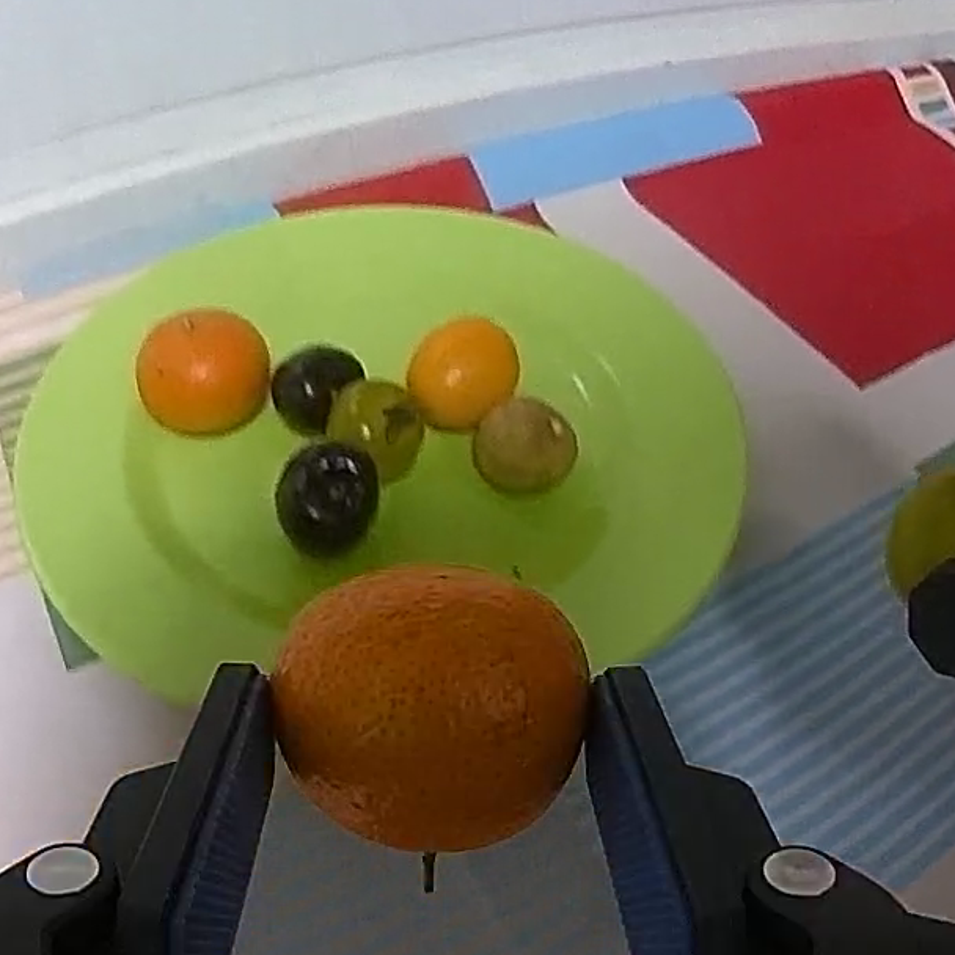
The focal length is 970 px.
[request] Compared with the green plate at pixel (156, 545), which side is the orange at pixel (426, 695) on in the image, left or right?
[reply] right
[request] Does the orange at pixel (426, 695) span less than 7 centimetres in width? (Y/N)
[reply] Y
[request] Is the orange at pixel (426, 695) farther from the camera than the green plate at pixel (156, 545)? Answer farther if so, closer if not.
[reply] closer
